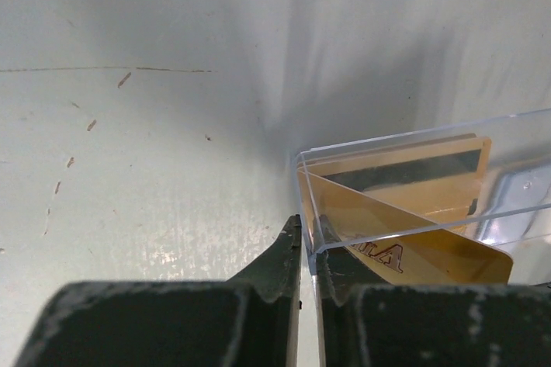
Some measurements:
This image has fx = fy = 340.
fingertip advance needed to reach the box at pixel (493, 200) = 2.5 inches.
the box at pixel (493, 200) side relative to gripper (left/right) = Right.
